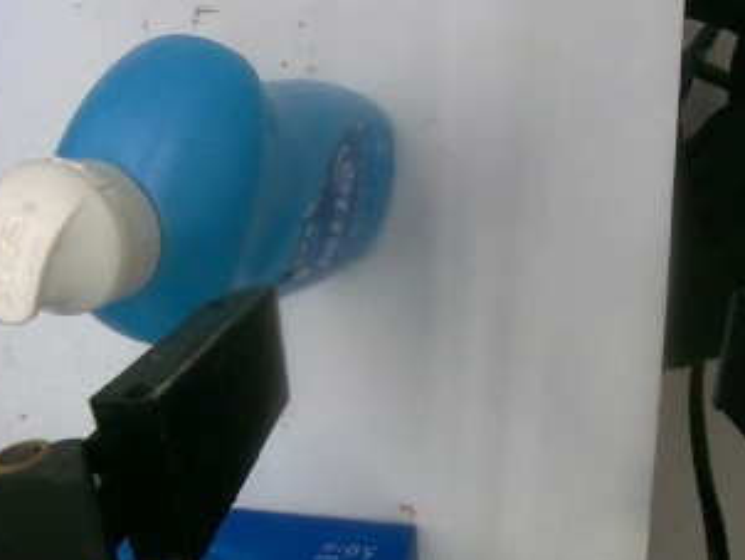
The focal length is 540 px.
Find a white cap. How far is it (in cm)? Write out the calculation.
Position in the image: (55, 242)
Edge pixels: (64, 159), (64, 314)
Size in pixels = 314 - 159 = 155 px
Real size ≈ 3.2 cm
Depth = focal length * real size / size in pixels = 540 * 3.2 / 155 = 11.1 cm
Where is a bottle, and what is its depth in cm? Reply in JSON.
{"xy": [238, 173], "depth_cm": 13.4}
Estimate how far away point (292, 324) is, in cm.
31.7
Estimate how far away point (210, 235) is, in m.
0.132
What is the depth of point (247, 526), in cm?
34.0
